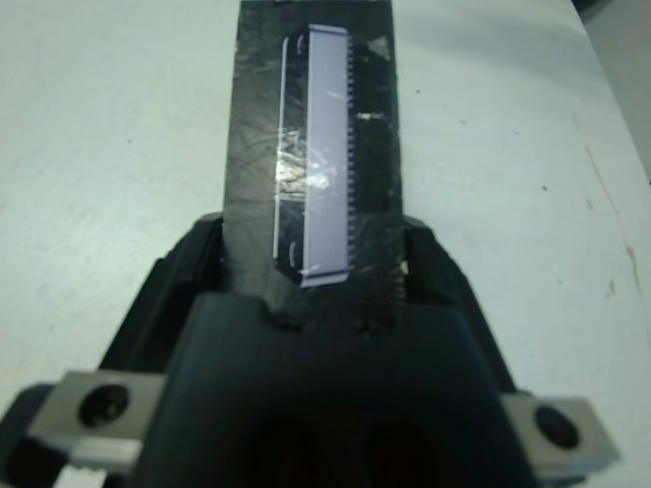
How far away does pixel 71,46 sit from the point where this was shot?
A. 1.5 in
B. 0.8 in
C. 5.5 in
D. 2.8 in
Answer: C
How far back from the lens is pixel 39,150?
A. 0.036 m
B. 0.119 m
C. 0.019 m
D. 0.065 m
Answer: B
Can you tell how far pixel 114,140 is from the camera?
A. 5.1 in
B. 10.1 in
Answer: A
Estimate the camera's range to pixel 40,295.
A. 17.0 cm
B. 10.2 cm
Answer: B
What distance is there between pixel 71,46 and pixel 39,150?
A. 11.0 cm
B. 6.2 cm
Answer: B
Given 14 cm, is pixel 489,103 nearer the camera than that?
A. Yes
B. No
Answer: B
